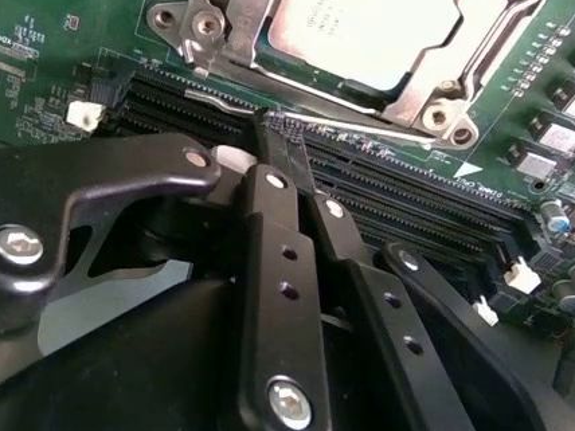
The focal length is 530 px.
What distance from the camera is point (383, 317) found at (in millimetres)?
94

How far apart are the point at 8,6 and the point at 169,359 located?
12.4cm

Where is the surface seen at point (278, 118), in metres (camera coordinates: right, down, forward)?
(-0.003, -0.029, 0.157)

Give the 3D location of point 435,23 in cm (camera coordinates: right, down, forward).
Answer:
(3.8, -4.9, 13.7)

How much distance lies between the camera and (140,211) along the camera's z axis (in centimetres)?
10.9

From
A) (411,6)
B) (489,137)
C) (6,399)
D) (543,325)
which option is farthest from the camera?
(543,325)

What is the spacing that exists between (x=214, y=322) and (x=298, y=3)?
0.286ft

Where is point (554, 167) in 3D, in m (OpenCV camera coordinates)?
(0.081, -0.015, 0.170)

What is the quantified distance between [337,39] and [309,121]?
0.029m

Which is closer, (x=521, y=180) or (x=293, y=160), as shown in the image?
(x=293, y=160)

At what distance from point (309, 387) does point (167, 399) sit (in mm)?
18

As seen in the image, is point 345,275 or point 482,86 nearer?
point 345,275

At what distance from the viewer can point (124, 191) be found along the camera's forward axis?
0.095m

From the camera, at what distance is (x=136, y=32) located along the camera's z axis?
146 millimetres

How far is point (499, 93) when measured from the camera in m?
0.156

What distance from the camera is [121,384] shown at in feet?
0.214

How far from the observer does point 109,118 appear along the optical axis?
0.149 metres

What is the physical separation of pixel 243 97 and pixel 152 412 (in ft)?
0.360

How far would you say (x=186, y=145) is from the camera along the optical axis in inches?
4.59

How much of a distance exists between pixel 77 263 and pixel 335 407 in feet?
0.176

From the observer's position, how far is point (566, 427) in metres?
0.095

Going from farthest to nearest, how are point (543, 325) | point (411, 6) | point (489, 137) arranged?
point (543, 325) > point (489, 137) > point (411, 6)

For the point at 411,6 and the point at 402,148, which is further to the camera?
the point at 402,148
